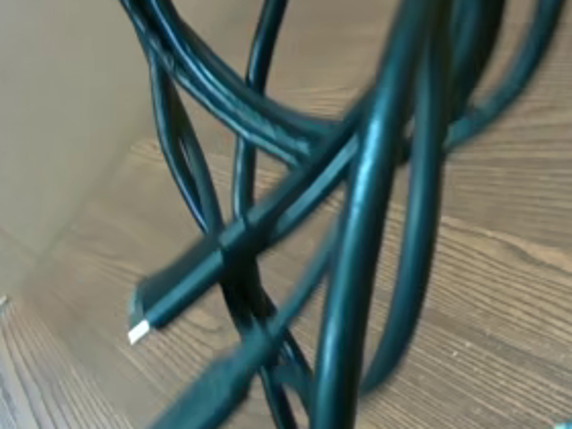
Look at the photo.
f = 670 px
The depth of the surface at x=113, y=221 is 89.8 cm.
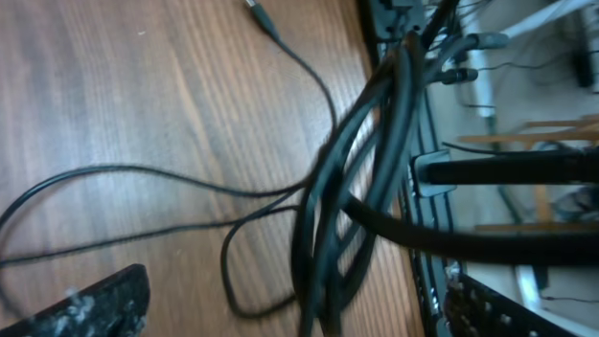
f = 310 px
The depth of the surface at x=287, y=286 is 30.7 cm.
